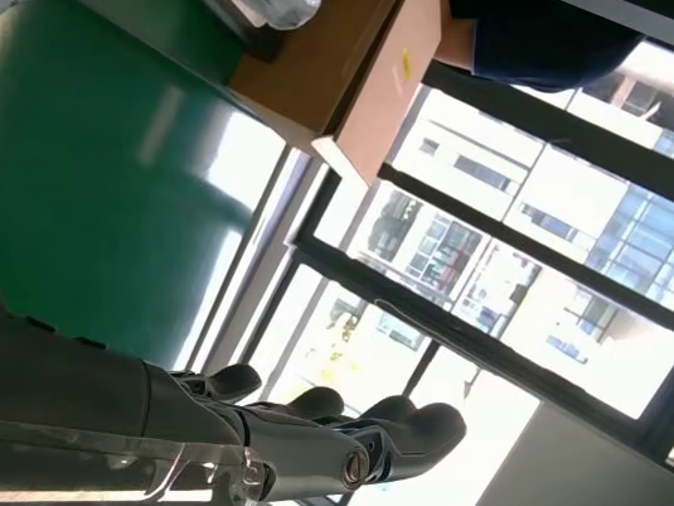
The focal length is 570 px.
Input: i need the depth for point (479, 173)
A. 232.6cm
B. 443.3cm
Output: A
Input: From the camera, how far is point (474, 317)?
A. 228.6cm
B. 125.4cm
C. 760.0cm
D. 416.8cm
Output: A
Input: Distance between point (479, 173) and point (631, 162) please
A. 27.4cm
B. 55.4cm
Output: B
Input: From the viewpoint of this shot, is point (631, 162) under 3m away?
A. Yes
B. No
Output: A
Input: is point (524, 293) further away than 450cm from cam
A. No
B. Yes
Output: A
